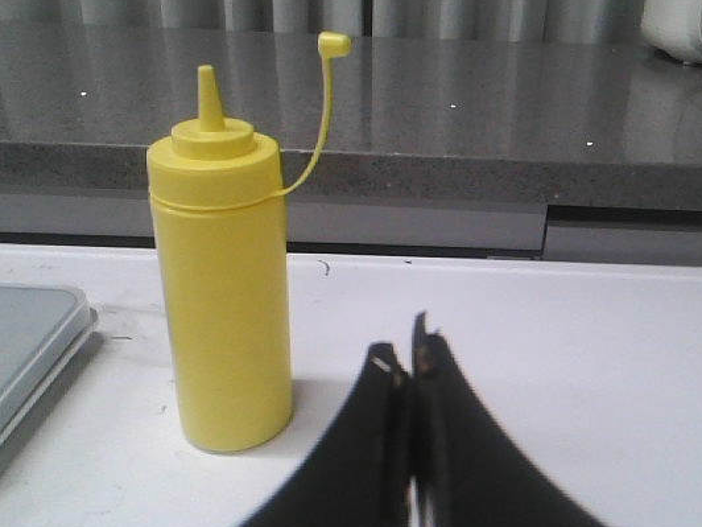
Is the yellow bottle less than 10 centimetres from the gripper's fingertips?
no

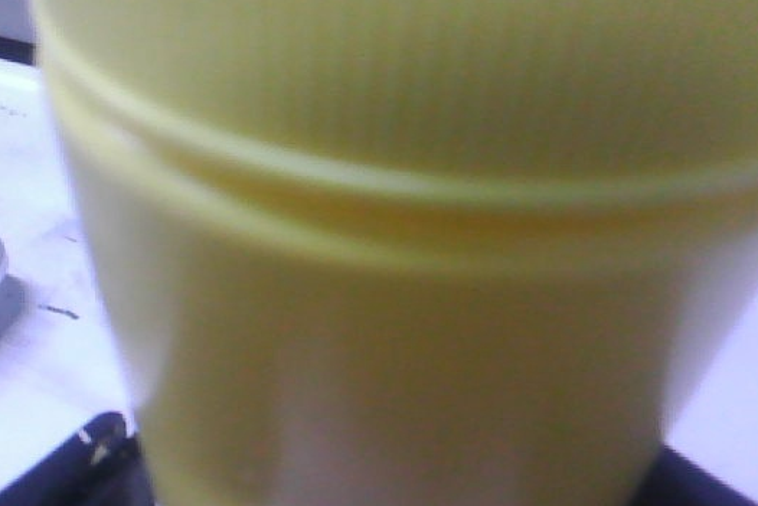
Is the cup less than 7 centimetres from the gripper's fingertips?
yes

